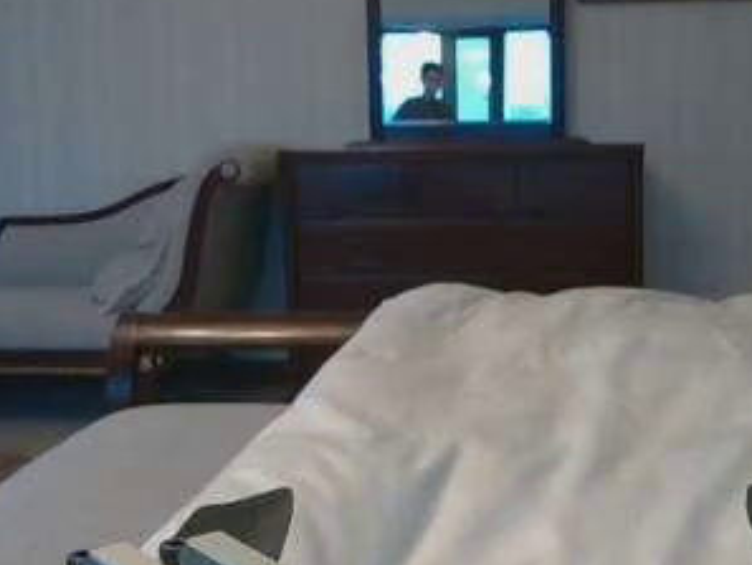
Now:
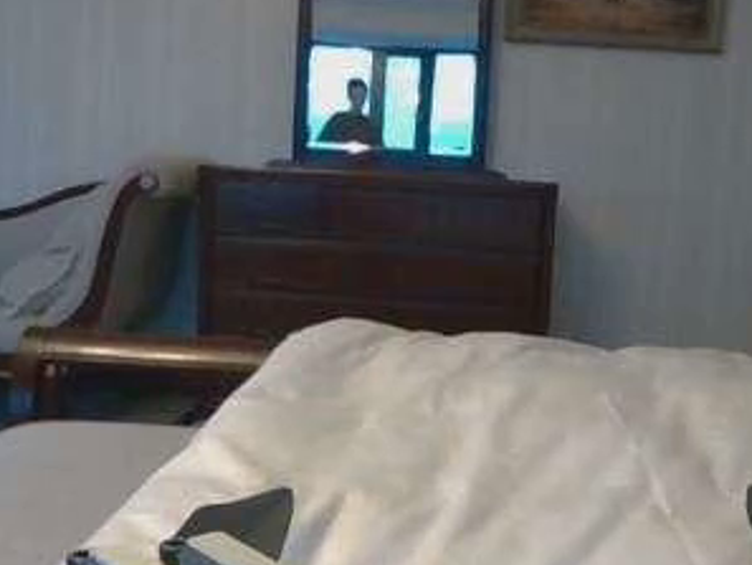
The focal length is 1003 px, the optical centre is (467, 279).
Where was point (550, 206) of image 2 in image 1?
[636, 168]
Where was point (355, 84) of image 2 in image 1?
[430, 66]
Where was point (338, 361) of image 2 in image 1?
[436, 321]
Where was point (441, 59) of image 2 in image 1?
[514, 33]
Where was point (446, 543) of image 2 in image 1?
[577, 492]
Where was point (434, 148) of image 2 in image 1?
[511, 117]
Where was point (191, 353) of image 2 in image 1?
[282, 329]
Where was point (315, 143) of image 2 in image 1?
[391, 120]
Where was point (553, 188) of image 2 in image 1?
[638, 149]
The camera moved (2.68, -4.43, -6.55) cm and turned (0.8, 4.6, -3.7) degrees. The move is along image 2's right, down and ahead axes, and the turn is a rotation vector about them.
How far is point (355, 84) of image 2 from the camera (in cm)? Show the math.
Match in image 1: (430, 66)
Lens distortion: small
With the camera's turn undone = (430, 66) rotated by (-0.8, -4.6, 3.7) degrees = (363, 75)
Parallax in y = 75 − 84 = -9 px, too small to triangulate
Depth ≈ 362.7 cm
